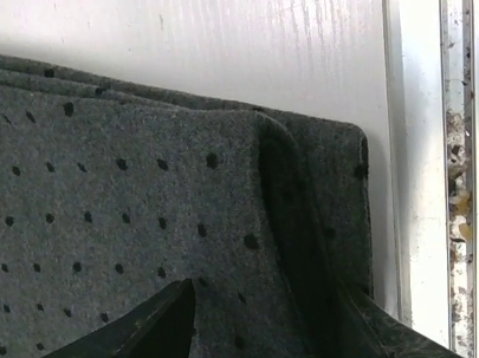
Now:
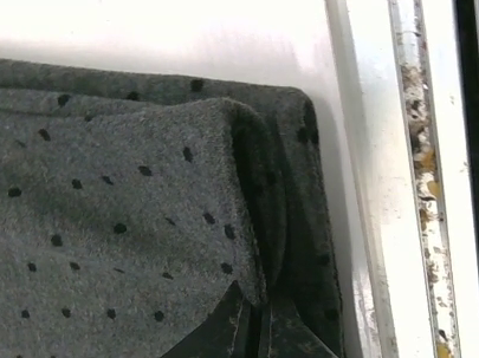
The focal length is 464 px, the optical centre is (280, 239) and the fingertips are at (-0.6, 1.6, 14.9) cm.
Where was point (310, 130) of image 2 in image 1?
[364, 167]
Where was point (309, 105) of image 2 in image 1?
[364, 143]
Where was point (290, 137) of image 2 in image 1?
[346, 172]
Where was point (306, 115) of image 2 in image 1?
[363, 152]
